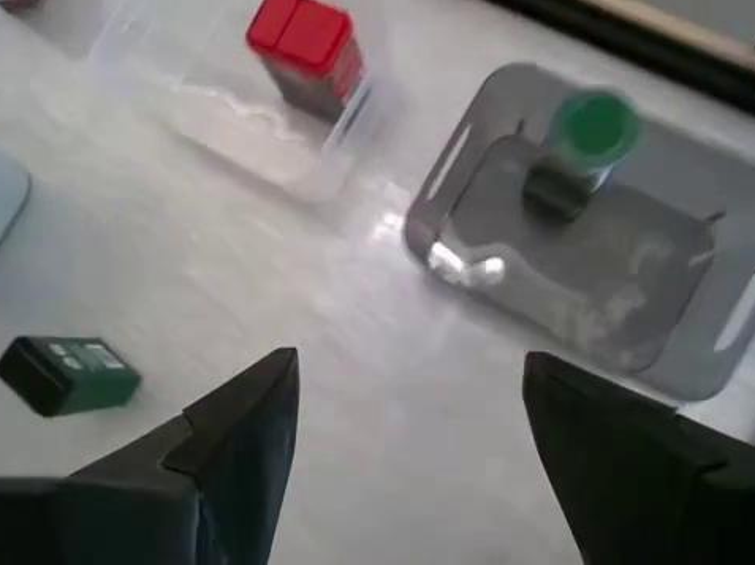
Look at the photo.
Measured from the fingertips, the red-lidded spice tin at pixel (x=301, y=37) is 28.5 cm away.
The side offset from the fingertips to the grey tray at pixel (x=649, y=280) works out to 18.6 cm right.
From the viewpoint of this photo, the grey tray is 35.5 cm away.
